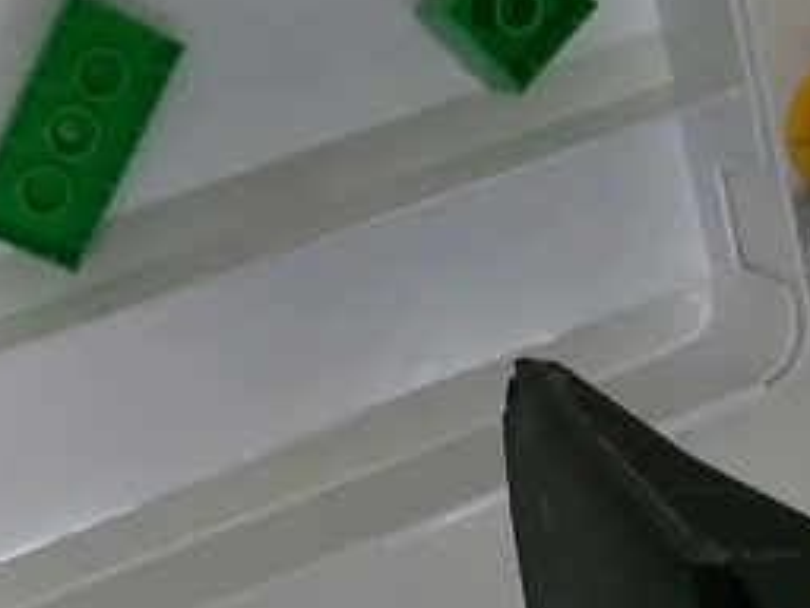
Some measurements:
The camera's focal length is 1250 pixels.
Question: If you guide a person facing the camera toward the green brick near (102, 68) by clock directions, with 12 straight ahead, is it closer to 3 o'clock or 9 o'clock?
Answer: 3 o'clock

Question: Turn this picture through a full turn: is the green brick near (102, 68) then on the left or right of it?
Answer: left

